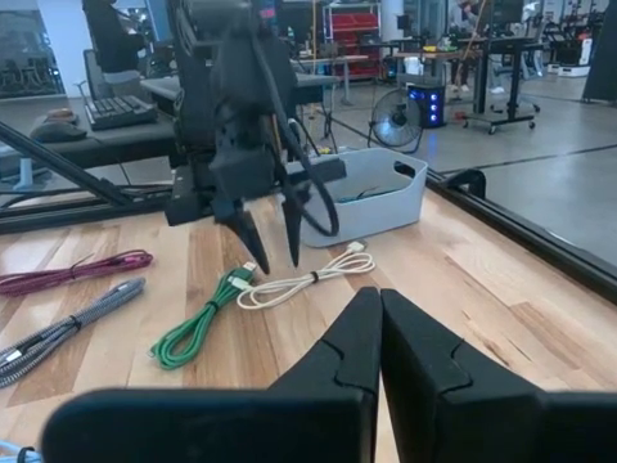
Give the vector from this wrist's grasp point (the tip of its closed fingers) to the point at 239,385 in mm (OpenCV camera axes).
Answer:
(-73, 104, 233)

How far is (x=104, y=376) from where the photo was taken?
1.193ft

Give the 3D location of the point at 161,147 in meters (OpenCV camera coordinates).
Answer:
(-0.343, -0.198, 1.016)

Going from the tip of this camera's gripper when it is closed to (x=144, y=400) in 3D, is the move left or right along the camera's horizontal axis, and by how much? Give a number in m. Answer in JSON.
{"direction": "left", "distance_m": 0.033}

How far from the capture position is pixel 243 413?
0.037m

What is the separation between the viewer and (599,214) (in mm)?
2543

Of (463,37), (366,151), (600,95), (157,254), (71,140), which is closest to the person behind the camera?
(157,254)

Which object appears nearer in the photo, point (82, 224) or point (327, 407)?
point (327, 407)

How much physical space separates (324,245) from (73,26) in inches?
187.81

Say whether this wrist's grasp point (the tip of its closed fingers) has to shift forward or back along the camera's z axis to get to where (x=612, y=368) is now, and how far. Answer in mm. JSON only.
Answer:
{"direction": "forward", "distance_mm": 205}

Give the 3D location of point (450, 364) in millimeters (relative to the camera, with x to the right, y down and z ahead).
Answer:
(23, 21, 65)

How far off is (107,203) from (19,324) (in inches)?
11.95

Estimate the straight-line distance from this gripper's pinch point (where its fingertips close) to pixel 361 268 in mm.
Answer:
380

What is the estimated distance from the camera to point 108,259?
53.1cm

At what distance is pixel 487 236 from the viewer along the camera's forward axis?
1.751 ft

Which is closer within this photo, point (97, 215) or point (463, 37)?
point (97, 215)

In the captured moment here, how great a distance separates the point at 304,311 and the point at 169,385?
0.138 metres

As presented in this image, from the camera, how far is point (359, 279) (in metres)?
0.466

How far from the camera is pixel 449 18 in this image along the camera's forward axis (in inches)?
168.12

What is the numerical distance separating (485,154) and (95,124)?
11.360ft

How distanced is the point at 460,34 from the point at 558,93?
8.020 feet

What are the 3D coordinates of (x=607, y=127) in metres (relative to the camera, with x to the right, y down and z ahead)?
(3.227, -1.118, 4.299)

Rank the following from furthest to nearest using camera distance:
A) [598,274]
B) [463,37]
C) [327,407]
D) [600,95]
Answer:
[600,95], [463,37], [598,274], [327,407]

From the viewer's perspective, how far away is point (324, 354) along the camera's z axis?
0.070 m

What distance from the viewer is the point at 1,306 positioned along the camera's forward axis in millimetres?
480

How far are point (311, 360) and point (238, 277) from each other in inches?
15.96

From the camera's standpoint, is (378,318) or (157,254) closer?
(378,318)
